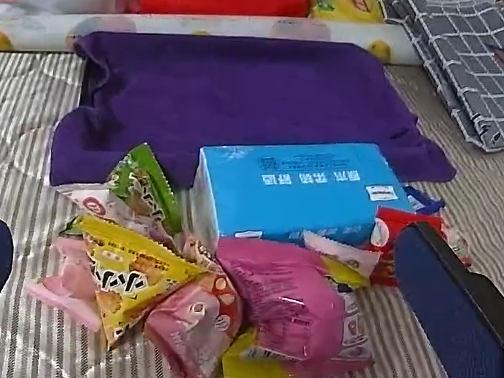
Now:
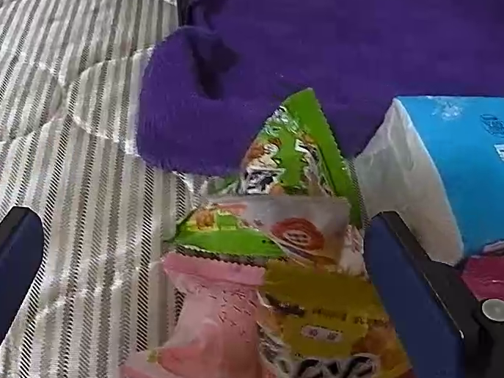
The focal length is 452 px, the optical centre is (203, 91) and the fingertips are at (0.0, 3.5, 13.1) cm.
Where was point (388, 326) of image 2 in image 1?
[156, 261]
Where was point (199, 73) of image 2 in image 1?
[91, 136]
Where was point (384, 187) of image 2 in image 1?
[198, 205]
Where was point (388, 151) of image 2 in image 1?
[199, 183]
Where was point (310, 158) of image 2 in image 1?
[137, 182]
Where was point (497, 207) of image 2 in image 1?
[253, 215]
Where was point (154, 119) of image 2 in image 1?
[58, 164]
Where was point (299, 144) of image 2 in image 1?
[131, 175]
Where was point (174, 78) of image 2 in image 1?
[71, 139]
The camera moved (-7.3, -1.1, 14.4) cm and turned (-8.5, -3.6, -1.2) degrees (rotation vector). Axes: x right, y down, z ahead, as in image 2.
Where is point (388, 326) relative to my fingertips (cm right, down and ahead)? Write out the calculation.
Match in image 1: (156, 261)
Lens distortion: too large to triangulate
Estimated depth ≈ 10.7 cm
Right of the camera ≈ 5.2 cm
Down from the camera ≈ 6.6 cm
Offset = (right, down, depth) - fingertips = (5.2, 6.6, 10.7) - (0.0, 3.5, 13.1) = (5.2, 3.1, -2.4) cm
Between the fingers? no
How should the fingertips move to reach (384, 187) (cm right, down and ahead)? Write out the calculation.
Match in image 1: (198, 205)
Lens distortion: too large to triangulate
Estimated depth ≈ 20.7 cm
Right of the camera ≈ 9.0 cm
Down from the camera ≈ 4.8 cm
Offset = (right, down, depth) - fingertips = (9.0, 4.8, 20.7) - (0.0, 3.5, 13.1) = (9.0, 1.3, 7.6) cm
Between the fingers? no
